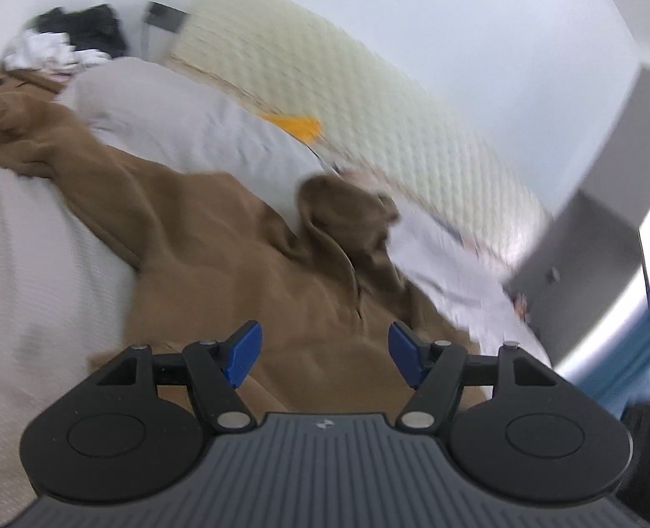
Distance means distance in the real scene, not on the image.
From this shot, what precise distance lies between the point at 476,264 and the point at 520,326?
0.375 m

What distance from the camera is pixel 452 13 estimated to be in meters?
0.870

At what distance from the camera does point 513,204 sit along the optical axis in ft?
4.071

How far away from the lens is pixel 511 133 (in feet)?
3.772

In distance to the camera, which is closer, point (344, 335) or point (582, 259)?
point (344, 335)

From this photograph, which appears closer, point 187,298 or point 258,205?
point 187,298

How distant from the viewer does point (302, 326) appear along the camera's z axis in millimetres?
409

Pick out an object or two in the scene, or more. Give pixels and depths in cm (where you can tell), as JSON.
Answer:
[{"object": "white bed", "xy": [40, 260]}, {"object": "cream quilted headboard", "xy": [369, 110], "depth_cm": 98.5}, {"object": "grey cabinet", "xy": [598, 235]}, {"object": "grey pillow", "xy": [173, 114], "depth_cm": 58.4}, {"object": "large brown hooded sweatshirt", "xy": [227, 260], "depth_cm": 41.7}]

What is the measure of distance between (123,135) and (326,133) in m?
0.685

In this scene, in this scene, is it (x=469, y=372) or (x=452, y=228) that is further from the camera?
(x=452, y=228)

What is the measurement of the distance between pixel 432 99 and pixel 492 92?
0.357 m

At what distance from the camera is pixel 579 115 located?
3.611 feet

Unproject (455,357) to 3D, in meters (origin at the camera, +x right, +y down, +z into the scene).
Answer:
(0.041, 0.029, 0.089)

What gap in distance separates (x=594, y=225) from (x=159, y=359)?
82.83 inches

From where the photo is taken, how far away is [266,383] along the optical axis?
1.017 ft

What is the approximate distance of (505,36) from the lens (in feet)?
2.994

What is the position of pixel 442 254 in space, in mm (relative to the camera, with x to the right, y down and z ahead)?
(364, -28, 924)

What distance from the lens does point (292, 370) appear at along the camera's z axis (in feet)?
1.119
